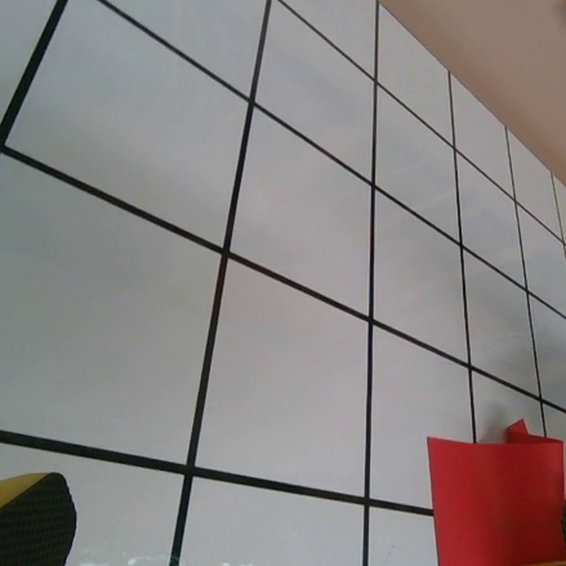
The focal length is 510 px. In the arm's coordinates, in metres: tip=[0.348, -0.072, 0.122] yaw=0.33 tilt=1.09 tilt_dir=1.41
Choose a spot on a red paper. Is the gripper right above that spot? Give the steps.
Red paper: at (498, 493)
Spot straight below the gripper: (93, 519)
Gap right in the image: about 0.248 m
Gap up in the image: about 0.025 m
Image right, in the arm's axes = (cos(yaw), sin(yaw)) = (cos(0.33), sin(0.33)) = (0.946, 0.324)
Image up, in the arm's axes = (-sin(yaw), cos(yaw)) = (-0.324, 0.946)
Move = gap right * image right + gap up * image up = 0.248 * (0.946, 0.324) + 0.025 * (-0.324, 0.946) = (0.227, 0.104) m
Target = tip + move = (0.348, -0.072) + (0.227, 0.104) = (0.575, 0.032) m
Length of the move = sqrt(0.227^2 + 0.104^2) = 0.250 m
Lined up (within 0.02 m)? 0.250 >= 0.02, so no
